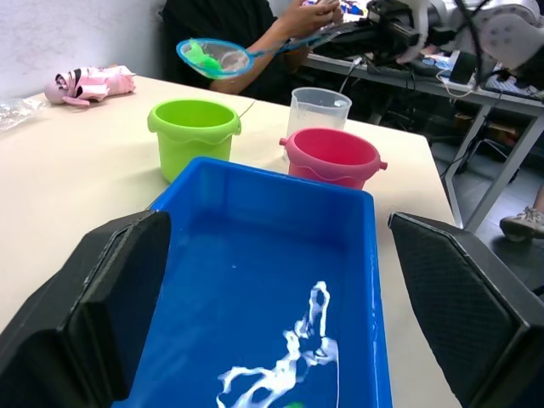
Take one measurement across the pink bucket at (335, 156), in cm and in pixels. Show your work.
Real span ≈ 12.3 cm
Edge pixels: (285, 146), (386, 167)
Apparent span = √((386 - 285)² + (167 - 146)²) = 103 px
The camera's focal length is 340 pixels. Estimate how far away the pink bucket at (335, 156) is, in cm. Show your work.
Depth = focal length × real span / apparent span = 340 × 12.3 / 103 = 40.6 cm
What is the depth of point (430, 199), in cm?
50.2
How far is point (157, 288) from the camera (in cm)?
8.8
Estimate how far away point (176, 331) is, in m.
0.265
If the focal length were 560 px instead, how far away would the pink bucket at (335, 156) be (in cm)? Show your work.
Depth = focal length × real span / apparent span = 560 × 12.3 / 103 = 66.9 cm
